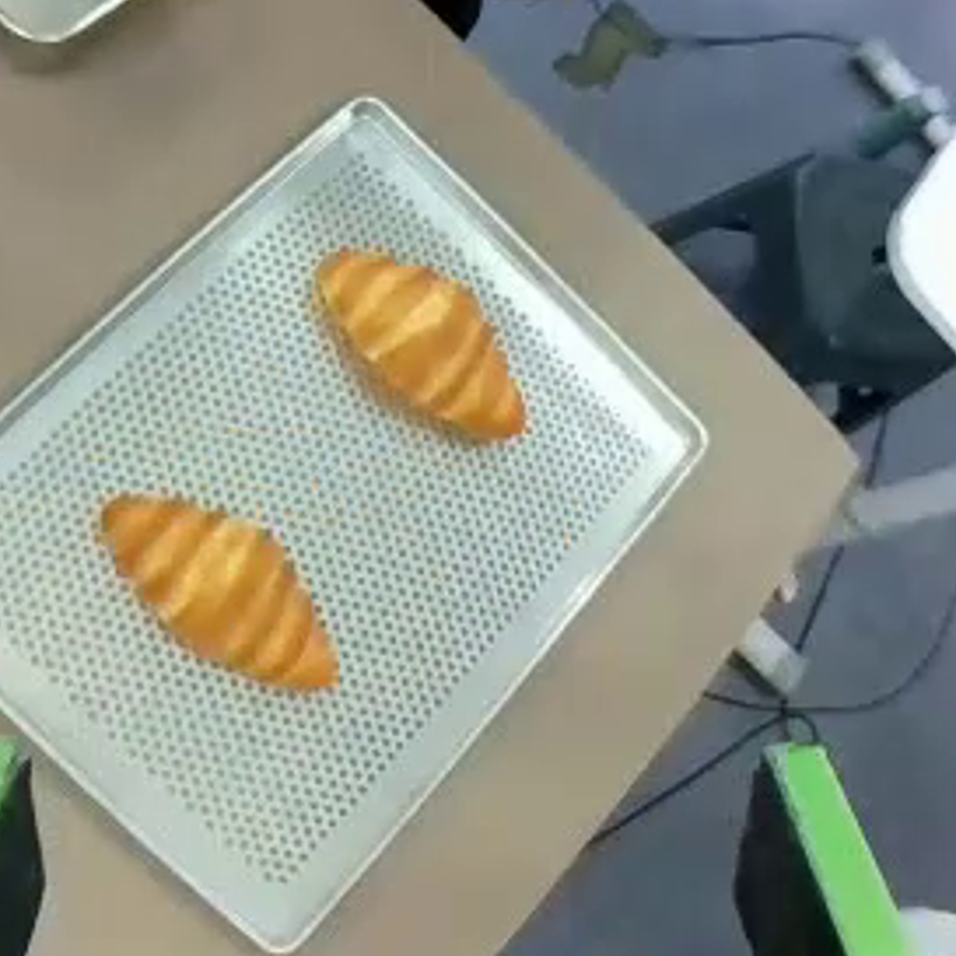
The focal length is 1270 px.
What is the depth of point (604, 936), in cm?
160.8
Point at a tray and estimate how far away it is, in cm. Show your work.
Location: (446, 555)
Edges: (105, 319), (496, 710)
Span in pixels = sqrt((496 - 105)**2 + (710 - 319)**2) = 553 px
Real span ~ 30.7 cm
Depth = focal length * real span / span in pixels = 1270 * 30.7 / 553 = 70.5 cm
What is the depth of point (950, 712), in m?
1.85
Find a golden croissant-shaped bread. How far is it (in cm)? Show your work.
Location: (222, 586)
Edges: (135, 497), (323, 685)
Span in pixels = sqrt((323 - 135)**2 + (685 - 497)**2) = 266 px
Real span ~ 13.7 cm
Depth = focal length * real span / span in pixels = 1270 * 13.7 / 266 = 65.4 cm
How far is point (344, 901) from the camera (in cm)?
64.7
